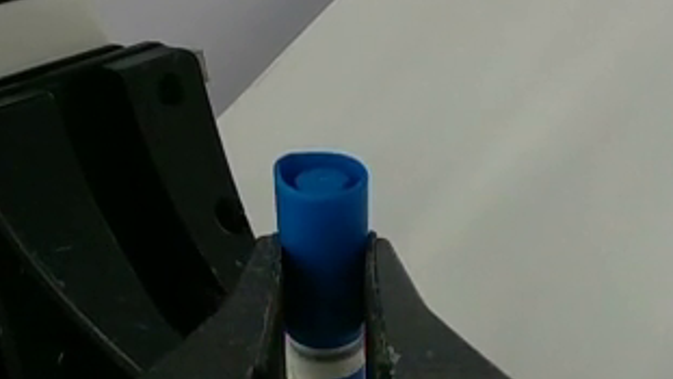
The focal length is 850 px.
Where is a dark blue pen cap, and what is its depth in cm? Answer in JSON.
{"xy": [321, 187], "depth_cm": 13.4}
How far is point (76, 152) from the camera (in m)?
0.194
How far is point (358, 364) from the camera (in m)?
0.147
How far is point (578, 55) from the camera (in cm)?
53.5
